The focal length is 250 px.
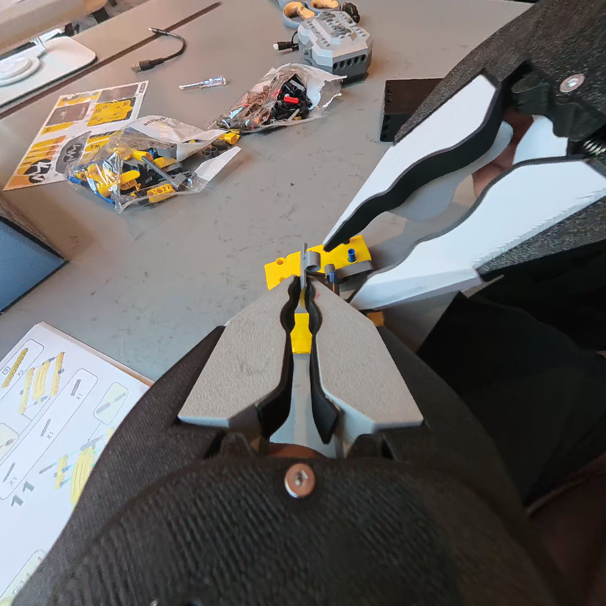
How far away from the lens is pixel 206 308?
18.3 cm

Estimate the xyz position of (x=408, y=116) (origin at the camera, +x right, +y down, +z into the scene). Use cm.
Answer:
(9.2, -16.2, 22.0)

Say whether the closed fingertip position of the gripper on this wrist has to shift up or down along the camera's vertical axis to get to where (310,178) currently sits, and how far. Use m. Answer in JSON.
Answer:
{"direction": "up", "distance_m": 0.098}

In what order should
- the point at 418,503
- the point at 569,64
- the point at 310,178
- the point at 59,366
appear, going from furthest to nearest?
the point at 310,178
the point at 59,366
the point at 569,64
the point at 418,503

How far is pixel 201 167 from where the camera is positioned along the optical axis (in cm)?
23.5

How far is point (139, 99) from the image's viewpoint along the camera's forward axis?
32.9 cm

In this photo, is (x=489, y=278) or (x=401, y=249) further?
(x=401, y=249)

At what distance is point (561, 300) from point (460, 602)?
0.80 m

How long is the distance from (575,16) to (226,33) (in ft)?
1.62

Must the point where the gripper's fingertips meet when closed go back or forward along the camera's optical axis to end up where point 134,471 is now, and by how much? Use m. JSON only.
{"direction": "back", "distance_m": 0.098}

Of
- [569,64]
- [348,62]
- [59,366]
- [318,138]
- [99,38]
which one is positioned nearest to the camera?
[569,64]

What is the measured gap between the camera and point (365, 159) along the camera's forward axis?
23.5 cm

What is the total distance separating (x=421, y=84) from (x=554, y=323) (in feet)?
2.32

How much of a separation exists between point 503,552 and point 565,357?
0.28 m

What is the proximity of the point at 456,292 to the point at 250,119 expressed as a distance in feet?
0.77

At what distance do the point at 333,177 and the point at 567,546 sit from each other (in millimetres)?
296

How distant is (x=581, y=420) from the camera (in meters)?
0.21

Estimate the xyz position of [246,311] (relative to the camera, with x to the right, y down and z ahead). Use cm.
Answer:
(-2.3, 0.3, 10.3)

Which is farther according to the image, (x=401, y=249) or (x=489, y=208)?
(x=401, y=249)

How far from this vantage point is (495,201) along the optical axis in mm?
94

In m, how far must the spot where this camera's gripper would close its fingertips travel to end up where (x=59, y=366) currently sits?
0.17

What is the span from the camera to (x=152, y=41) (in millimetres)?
409

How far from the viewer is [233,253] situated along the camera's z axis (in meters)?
0.20

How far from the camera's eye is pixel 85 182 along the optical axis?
235 mm

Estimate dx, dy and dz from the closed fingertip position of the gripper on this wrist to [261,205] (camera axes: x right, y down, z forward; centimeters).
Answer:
(-3.6, -7.0, 7.0)

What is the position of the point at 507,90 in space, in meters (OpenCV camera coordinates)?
(0.084, -0.087, 0.104)
